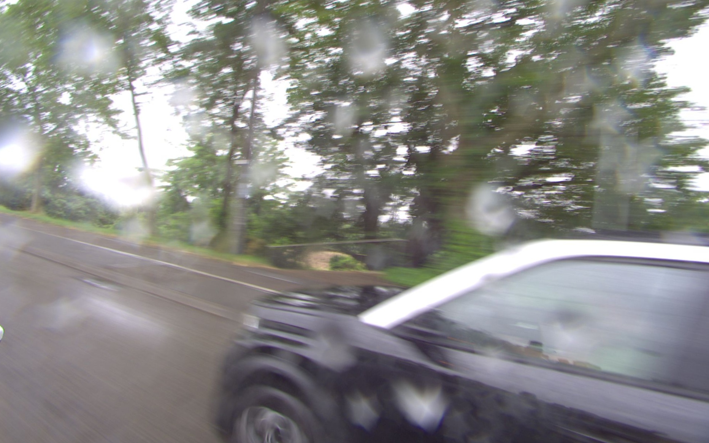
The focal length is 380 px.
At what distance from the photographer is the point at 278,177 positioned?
125 feet

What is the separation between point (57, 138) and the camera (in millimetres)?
19419

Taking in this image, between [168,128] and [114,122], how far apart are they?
32.6 ft

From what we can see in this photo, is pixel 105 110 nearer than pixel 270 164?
Yes

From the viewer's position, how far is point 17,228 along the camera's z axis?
1488 cm

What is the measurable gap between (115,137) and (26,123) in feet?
13.7

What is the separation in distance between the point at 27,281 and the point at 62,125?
16057 millimetres

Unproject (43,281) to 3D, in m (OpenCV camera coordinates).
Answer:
(-5.77, 1.08, 6.96)

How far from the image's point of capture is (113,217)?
53242 millimetres

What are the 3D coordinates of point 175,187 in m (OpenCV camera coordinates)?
(-17.43, -3.16, 36.66)

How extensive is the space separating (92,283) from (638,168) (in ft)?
41.5

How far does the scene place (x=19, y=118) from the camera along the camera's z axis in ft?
61.8

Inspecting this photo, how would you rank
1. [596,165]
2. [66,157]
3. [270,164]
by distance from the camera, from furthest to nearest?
[270,164]
[66,157]
[596,165]

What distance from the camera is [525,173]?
17.7m

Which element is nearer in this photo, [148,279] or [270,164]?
[148,279]

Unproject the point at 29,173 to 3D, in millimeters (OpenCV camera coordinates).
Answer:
(-19700, -2821, 22903)

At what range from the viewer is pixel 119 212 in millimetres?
55530

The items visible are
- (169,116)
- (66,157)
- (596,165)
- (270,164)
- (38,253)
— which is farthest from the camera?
(270,164)

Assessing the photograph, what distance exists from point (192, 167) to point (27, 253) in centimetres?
2852

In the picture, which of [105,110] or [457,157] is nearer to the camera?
[457,157]

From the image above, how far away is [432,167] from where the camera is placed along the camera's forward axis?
590 inches

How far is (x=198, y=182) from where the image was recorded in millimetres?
35812

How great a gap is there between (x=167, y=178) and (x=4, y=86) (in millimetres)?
20421
